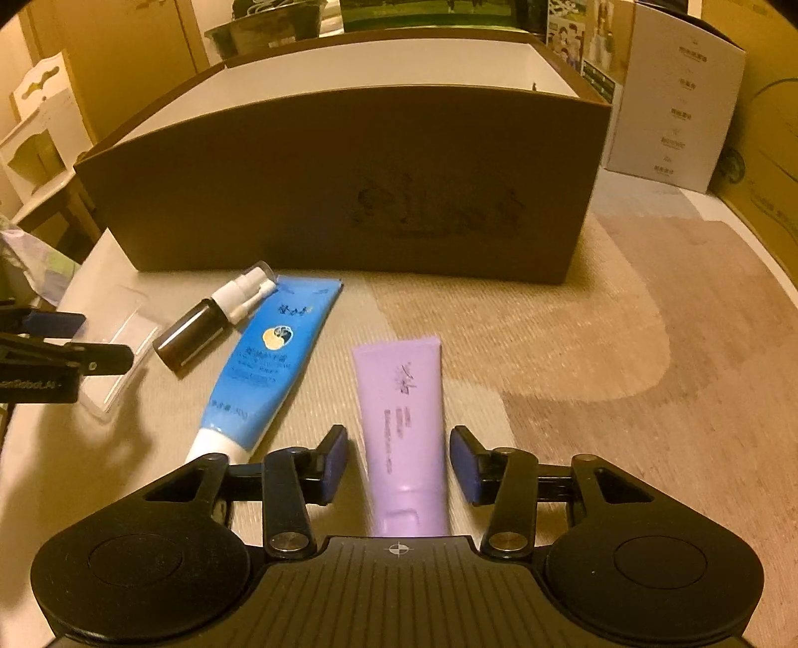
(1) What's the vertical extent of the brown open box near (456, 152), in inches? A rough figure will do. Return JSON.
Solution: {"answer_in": 5}
